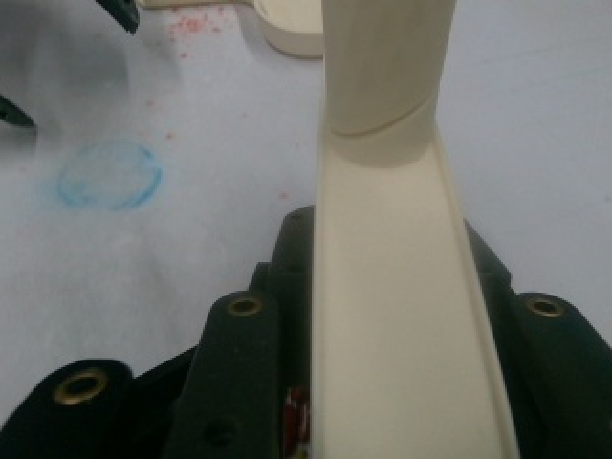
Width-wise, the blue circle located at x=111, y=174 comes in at 4.8 cm.
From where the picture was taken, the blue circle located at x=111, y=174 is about 20.3 cm away.
